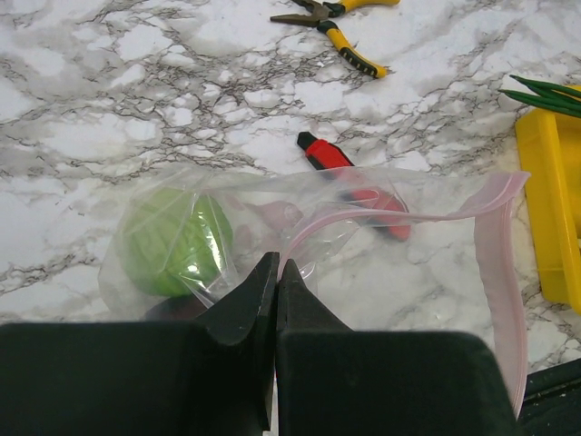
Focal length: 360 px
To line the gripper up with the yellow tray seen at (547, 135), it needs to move 27.6 centimetres to the right.
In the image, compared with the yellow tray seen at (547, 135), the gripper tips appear lower.
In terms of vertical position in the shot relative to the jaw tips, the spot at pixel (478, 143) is further up.
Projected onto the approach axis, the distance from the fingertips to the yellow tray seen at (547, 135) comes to 22.7 centimetres.
